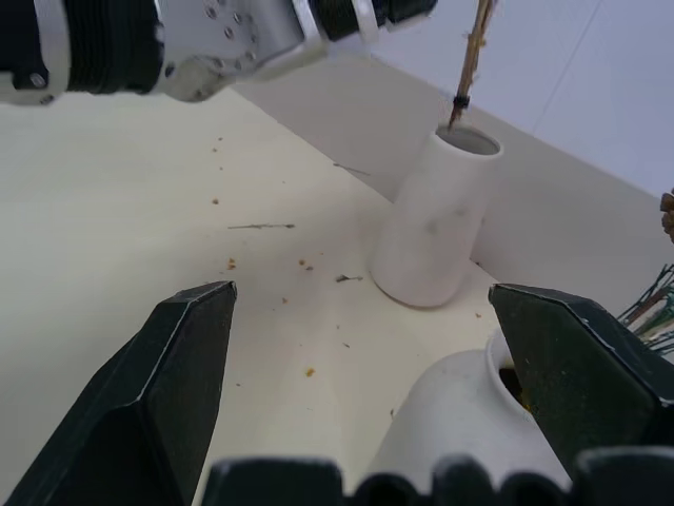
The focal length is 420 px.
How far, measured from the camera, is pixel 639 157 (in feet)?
1.910

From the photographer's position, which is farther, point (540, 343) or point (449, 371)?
point (449, 371)

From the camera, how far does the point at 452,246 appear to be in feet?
1.029

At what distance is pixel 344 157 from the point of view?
534 mm

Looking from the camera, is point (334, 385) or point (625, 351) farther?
point (334, 385)

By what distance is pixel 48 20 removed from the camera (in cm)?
15.8

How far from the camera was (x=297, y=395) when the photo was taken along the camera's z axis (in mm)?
274

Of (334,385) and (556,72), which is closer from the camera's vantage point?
(334,385)

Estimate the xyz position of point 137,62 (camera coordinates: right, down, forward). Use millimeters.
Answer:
(-89, -86, 188)

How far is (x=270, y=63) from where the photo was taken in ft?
0.755

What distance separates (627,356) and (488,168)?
23.5 centimetres

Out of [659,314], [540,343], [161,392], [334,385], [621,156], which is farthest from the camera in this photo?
[621,156]

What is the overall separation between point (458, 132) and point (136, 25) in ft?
0.723

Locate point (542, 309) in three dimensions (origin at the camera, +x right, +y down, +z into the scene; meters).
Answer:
(0.041, 0.011, 0.082)

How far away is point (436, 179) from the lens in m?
0.285

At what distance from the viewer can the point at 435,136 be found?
0.282 meters

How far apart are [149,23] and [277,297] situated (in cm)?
21.0

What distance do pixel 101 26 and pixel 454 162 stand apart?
20.8cm

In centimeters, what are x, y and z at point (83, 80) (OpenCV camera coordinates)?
(-10.9, -7.4, 18.0)

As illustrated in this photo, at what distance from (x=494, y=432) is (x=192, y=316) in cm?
12.4

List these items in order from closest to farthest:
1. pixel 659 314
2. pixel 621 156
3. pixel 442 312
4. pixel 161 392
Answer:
pixel 161 392 < pixel 659 314 < pixel 442 312 < pixel 621 156

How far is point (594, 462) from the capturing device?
50 millimetres

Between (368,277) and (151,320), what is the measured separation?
1.012 feet
